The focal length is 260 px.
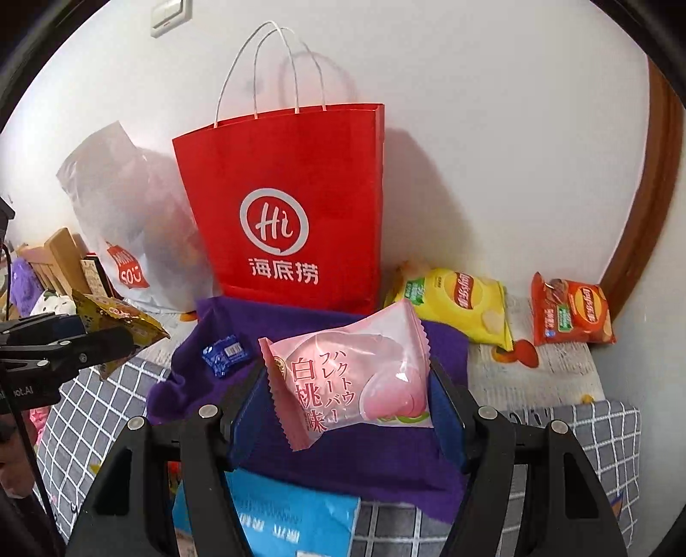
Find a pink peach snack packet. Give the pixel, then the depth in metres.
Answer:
[351,377], 0.095 metres

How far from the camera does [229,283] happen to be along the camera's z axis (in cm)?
35.6

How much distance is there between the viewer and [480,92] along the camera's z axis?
0.22 meters

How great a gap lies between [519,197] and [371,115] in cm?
26.0

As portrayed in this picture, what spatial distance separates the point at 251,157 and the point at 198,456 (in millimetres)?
250

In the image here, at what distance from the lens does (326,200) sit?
24.2cm

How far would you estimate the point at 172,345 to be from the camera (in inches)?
13.20

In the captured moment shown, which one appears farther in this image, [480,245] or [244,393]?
[480,245]

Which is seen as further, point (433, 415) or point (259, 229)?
point (259, 229)

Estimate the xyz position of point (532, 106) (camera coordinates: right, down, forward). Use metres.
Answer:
(0.237, -0.238, 0.214)

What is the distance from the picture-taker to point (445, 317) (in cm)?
32.4

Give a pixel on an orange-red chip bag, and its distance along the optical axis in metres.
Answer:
[570,318], 0.305 metres

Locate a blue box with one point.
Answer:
[283,526]

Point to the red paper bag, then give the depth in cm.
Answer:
(292, 214), 26.1 cm

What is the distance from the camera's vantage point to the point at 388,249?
0.40 m

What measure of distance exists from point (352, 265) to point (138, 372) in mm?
341

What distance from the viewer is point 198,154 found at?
0.731ft

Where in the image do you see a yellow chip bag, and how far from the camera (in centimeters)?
[464,305], 33.4 centimeters

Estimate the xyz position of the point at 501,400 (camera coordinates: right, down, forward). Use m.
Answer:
(0.185, 0.132, 0.261)

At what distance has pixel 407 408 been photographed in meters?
0.09

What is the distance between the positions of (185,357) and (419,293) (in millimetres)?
317

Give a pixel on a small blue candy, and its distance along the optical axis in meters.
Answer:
(226, 354), 0.303 meters

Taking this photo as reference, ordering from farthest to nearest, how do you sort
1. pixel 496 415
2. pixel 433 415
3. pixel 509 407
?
pixel 509 407
pixel 433 415
pixel 496 415
